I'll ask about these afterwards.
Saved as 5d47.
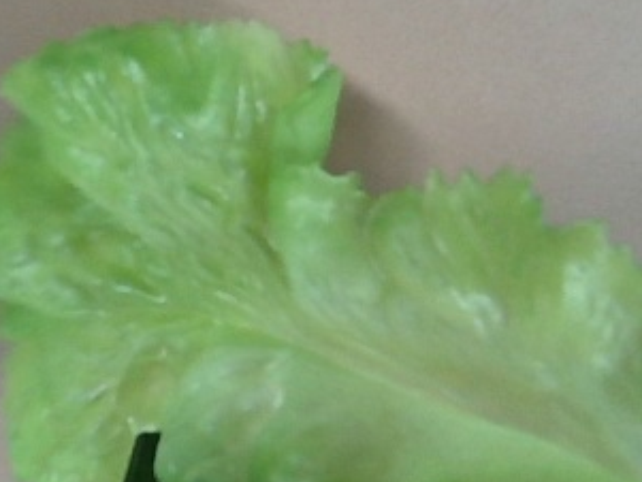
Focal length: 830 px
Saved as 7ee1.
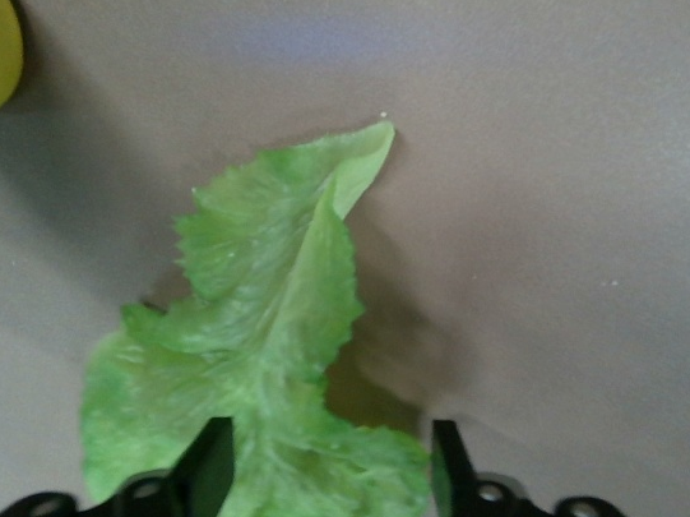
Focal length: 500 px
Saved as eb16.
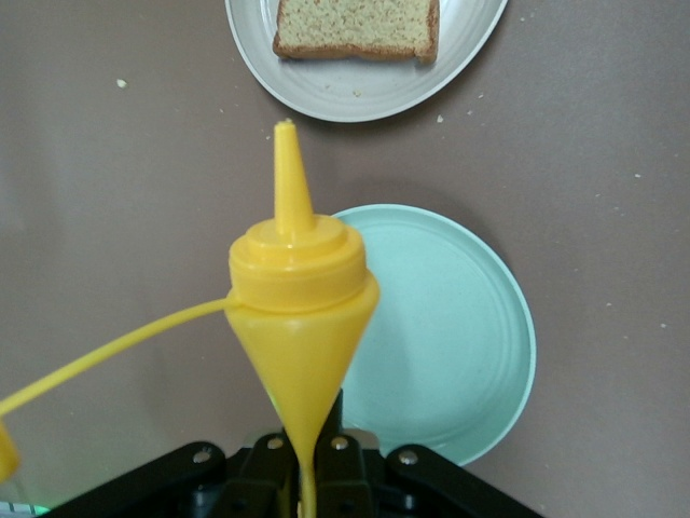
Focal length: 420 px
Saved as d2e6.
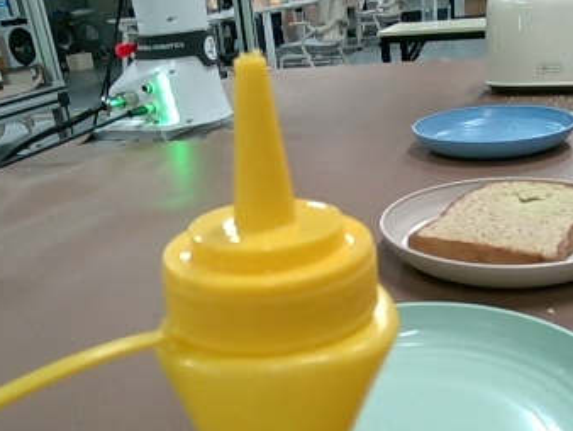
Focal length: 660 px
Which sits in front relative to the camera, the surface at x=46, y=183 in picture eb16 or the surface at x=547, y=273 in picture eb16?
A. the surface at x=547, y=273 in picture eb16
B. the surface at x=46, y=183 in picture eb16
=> A
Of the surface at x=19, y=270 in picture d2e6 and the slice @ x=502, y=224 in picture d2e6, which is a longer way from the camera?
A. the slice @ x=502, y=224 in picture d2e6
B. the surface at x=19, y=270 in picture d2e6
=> B
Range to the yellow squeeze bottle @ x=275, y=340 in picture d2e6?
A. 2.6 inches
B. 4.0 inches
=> B
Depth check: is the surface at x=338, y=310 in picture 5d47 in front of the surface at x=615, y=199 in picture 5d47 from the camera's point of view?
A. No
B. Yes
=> B
